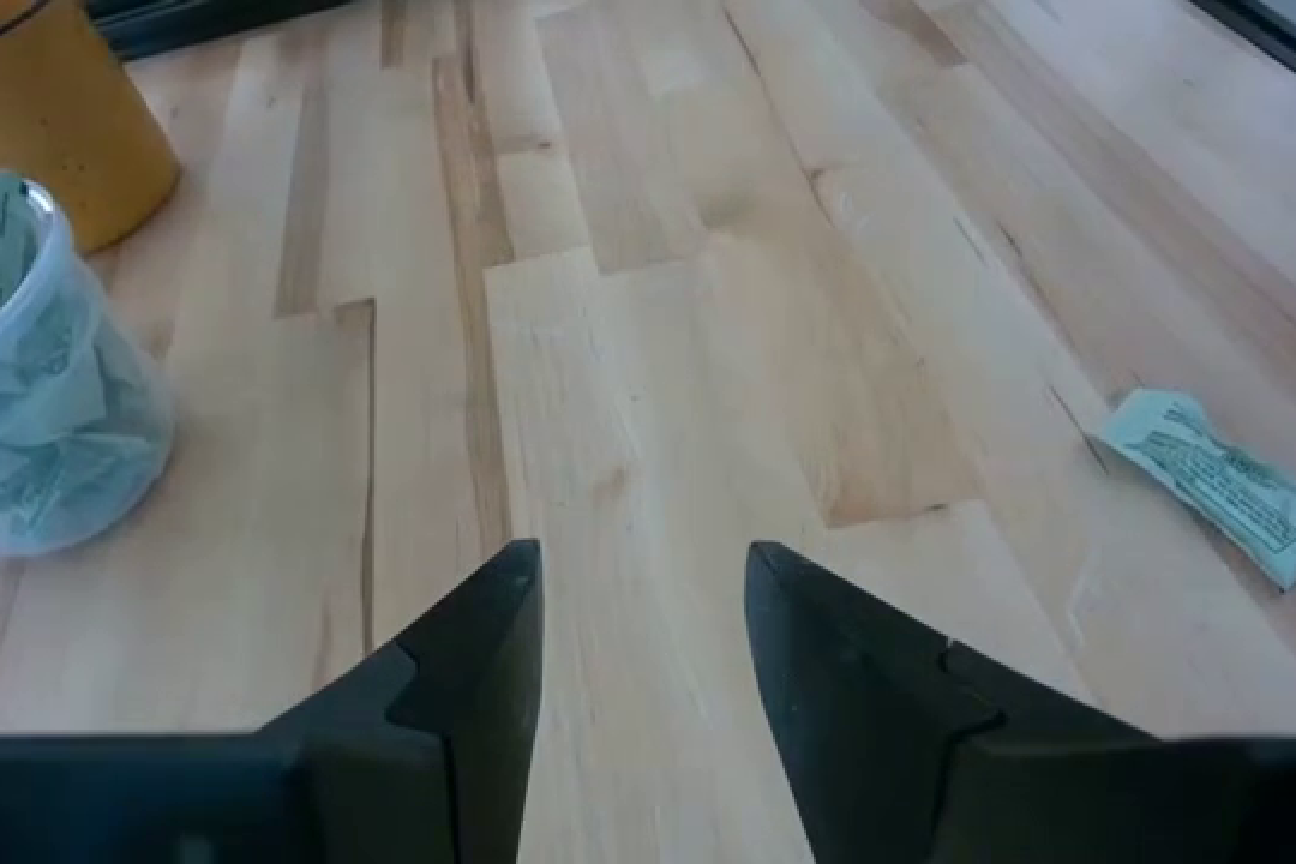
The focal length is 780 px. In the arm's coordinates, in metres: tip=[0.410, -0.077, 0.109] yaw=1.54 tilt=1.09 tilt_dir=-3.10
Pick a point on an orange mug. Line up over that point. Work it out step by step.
Orange mug: at (6, 94)
Going straight down, the gripper lands at: (683, 796)
Gap right in the picture ≈ -0.236 m
Gap up in the picture ≈ 0.243 m
Picture right, in the arm's axes = (cos(yaw), sin(yaw)) = (cos(1.54), sin(1.54)) = (0.031, 1.000)
Picture up, in the arm's axes = (-sin(yaw), cos(yaw)) = (-1.000, 0.031)
Move = gap right * picture right + gap up * picture up = -0.236 * (0.031, 1.000) + 0.243 * (-1.000, 0.031) = (-0.250, -0.228) m
Target = tip + move = (0.410, -0.077) + (-0.250, -0.228) = (0.160, -0.305) m
Distance to move = sqrt((-0.250)^2 + (-0.228)^2) = 0.338 m
Lined up to begin with (within 0.02 m)? 0.338 >= 0.02, so no
